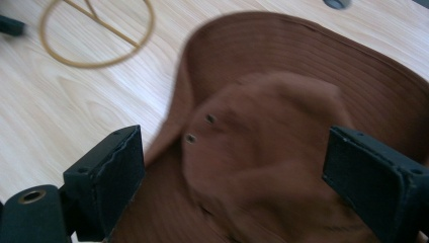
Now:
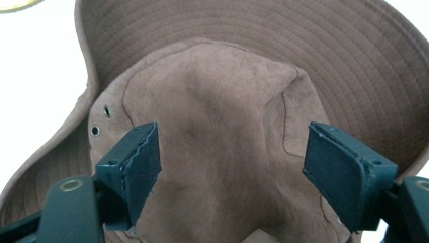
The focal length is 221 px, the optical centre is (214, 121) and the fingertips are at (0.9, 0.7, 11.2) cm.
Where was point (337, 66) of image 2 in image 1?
[353, 96]
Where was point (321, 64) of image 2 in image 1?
[341, 96]
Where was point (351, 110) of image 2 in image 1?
[372, 128]
